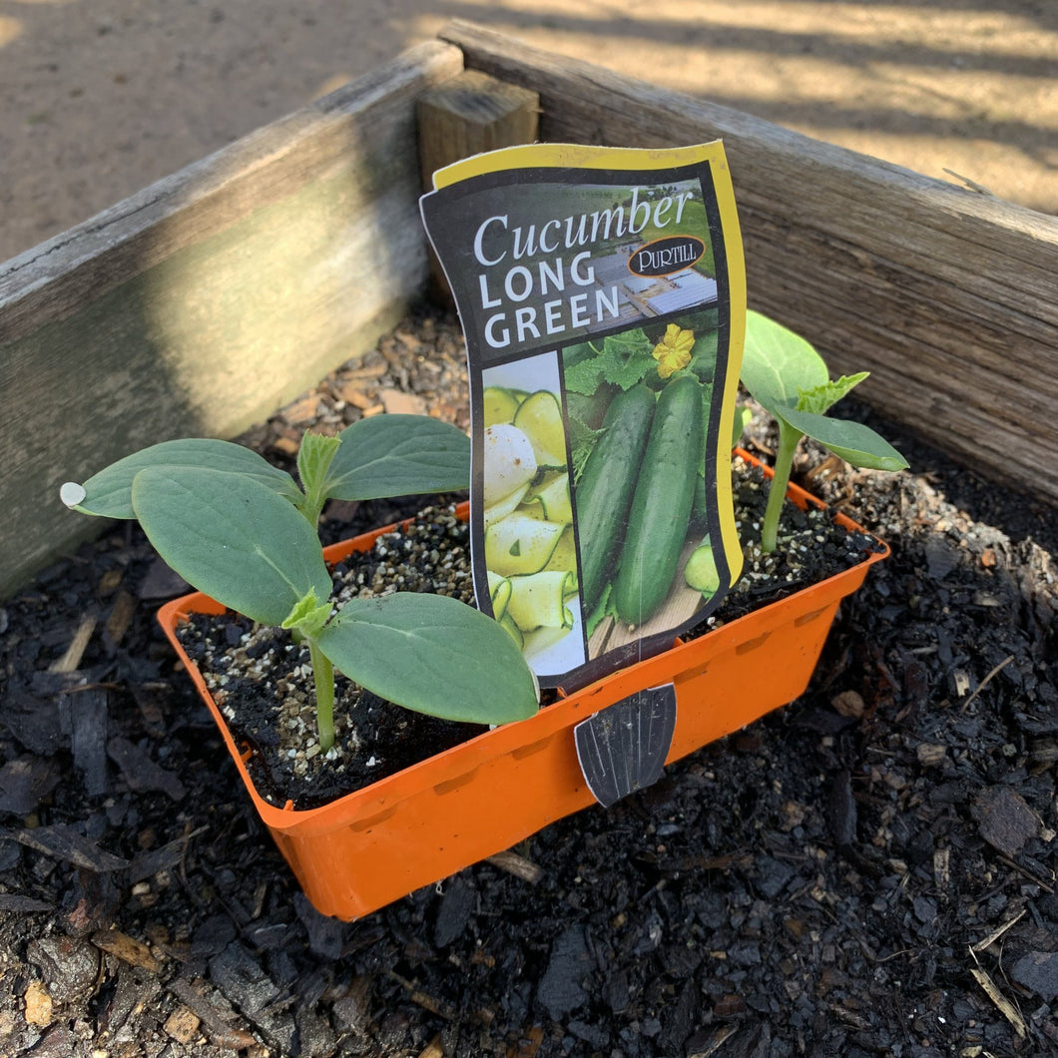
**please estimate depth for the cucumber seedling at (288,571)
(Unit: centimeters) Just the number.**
27.9

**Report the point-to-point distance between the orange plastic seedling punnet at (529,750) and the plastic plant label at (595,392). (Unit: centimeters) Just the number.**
7.9

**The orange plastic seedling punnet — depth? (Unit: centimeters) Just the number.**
31.8

